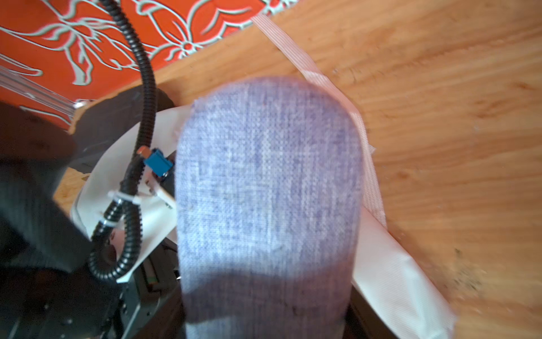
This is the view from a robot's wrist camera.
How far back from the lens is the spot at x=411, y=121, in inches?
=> 8.9
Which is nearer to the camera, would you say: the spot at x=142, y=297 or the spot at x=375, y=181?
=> spot at x=142, y=297
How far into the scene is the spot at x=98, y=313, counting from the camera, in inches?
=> 5.1
